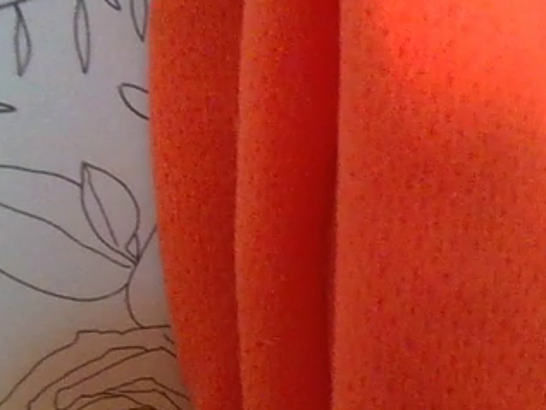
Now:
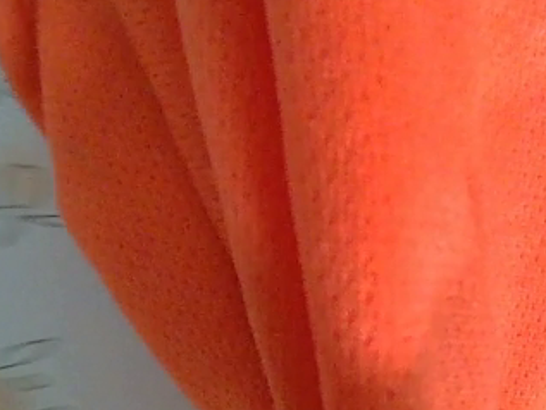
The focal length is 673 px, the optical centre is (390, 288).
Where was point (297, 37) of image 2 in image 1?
moved
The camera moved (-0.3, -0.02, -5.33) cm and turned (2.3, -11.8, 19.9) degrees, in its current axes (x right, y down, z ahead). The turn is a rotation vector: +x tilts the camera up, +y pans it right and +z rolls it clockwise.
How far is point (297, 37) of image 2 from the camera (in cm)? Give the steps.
In image 1: it moved, so can't triangulate
Estimated depth ≈ 6.2 cm
